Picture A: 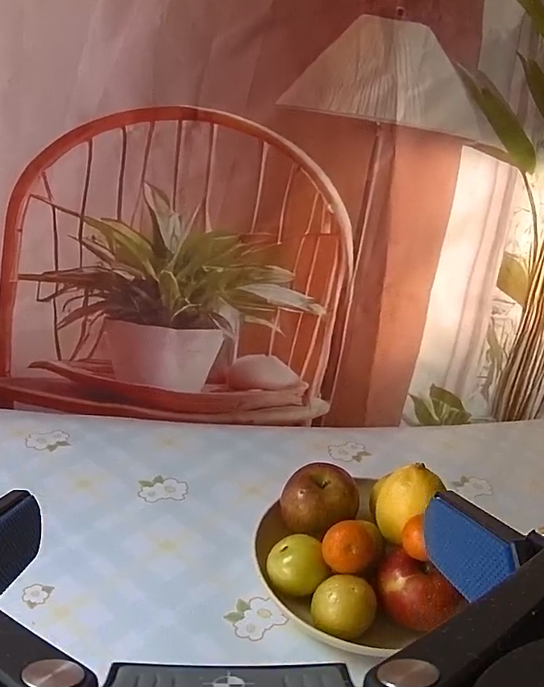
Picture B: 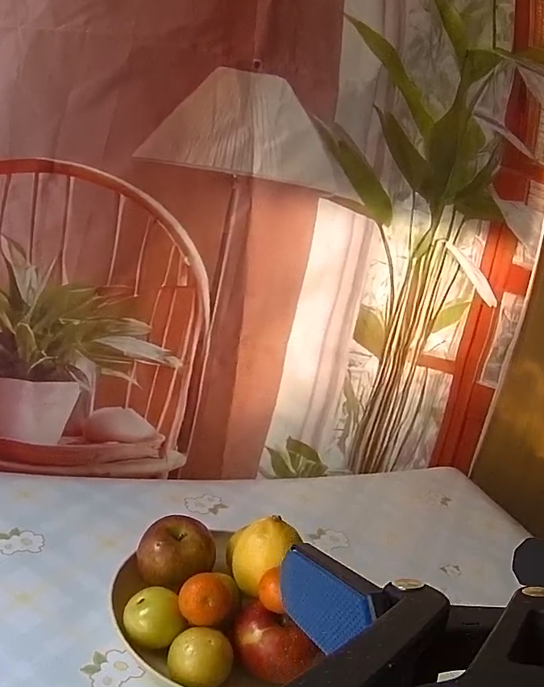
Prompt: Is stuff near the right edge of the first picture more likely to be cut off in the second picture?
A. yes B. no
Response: B

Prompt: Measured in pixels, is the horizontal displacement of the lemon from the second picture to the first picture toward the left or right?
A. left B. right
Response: B

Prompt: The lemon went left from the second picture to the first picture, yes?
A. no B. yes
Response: A

